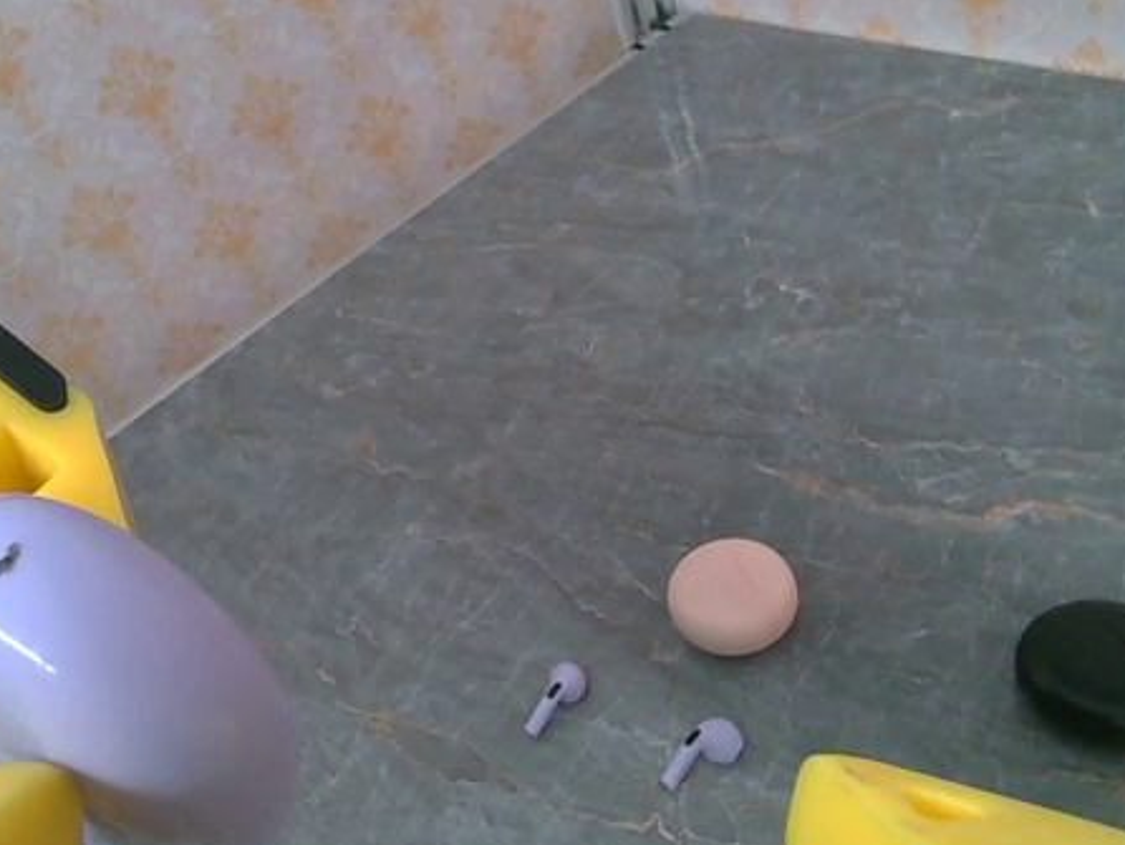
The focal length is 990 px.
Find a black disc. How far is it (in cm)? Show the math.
Pixel: (1103, 667)
Edge pixels: (1107, 601), (1107, 740)
Span in pixels = 740 - 601 = 139 px
True span ~ 4.6 cm
Depth = focal length * true span / span in pixels = 990 * 4.6 / 139 = 32.8 cm
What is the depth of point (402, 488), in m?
0.521
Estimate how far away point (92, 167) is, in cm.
67.0
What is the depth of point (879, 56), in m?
0.631
